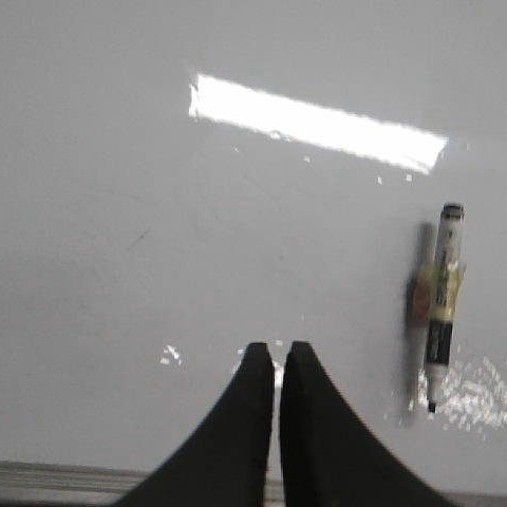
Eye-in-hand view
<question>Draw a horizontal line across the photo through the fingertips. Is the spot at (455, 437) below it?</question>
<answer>Yes.</answer>
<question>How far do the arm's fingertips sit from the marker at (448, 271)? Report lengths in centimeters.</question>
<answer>Distance is 22.5 cm.</answer>
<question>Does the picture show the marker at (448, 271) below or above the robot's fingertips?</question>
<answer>The marker at (448, 271) appears above the robot's fingertips in the picture.</answer>
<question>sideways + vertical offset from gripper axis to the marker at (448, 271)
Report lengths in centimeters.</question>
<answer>Move 10.4 cm right and 6.2 cm down.</answer>
